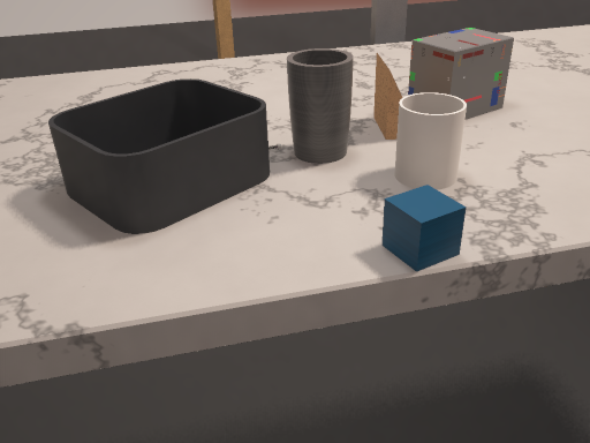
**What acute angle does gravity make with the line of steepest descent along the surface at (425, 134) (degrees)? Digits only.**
0

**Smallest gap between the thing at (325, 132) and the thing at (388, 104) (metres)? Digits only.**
0.037

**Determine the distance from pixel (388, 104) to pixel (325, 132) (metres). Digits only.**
0.073

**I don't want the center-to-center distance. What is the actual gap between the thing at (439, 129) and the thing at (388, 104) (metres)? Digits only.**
0.049

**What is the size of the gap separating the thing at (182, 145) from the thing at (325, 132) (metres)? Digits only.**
0.026

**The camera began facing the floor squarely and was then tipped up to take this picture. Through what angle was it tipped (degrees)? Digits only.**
59

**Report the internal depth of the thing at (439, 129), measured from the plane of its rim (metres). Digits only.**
0.053

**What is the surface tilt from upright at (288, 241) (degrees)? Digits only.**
90

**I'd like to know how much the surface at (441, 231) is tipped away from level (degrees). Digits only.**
90

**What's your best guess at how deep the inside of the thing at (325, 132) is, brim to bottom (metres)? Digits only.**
0.071

